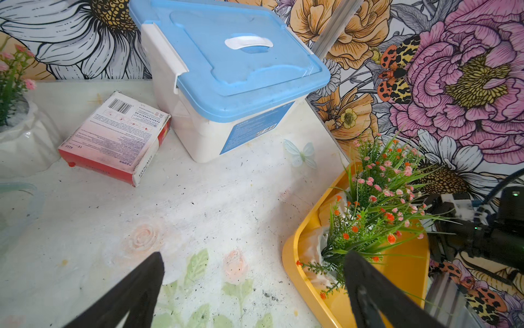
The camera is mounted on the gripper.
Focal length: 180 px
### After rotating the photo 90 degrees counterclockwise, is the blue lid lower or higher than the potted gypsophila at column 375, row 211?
Lower

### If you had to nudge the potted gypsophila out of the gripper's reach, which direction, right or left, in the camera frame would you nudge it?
Right

